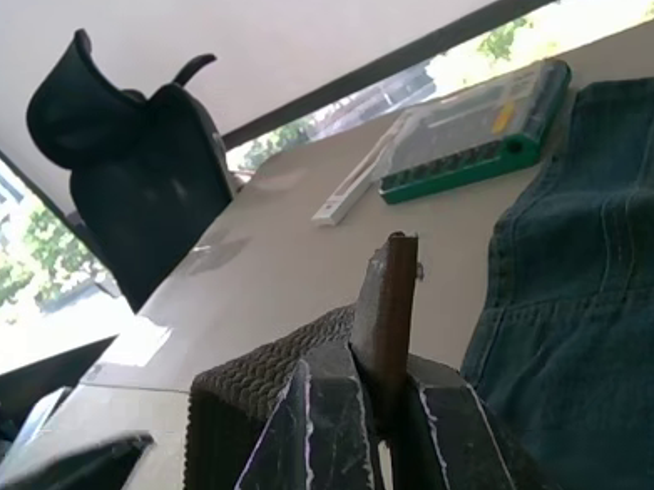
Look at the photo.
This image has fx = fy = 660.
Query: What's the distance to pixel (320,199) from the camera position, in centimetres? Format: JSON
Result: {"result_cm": 68.3}
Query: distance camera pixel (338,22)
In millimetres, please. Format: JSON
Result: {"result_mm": 883}
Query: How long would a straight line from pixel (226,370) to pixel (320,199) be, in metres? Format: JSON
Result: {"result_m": 0.538}
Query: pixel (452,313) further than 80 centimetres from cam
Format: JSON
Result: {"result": false}
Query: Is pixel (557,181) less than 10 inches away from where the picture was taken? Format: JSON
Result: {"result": false}
